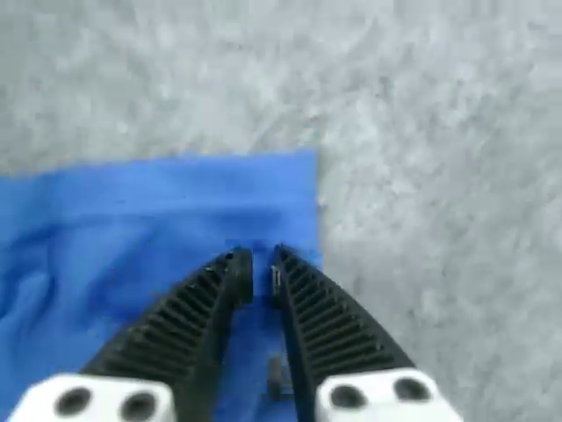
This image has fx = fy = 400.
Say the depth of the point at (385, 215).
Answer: 130 mm
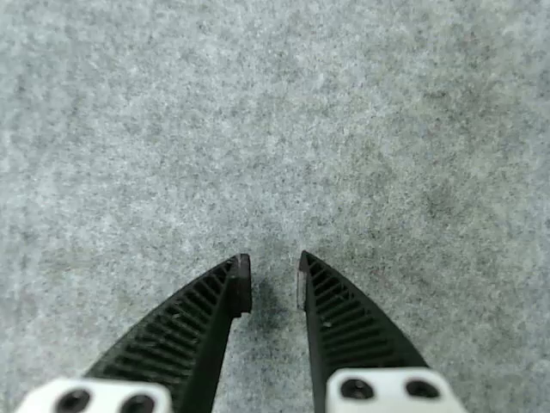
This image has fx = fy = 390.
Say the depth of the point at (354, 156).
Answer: 142 mm
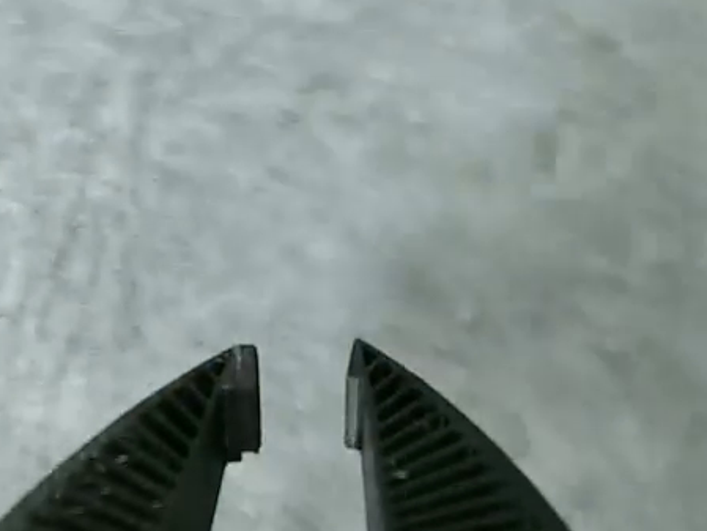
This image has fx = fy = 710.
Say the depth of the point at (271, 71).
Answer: 182 mm
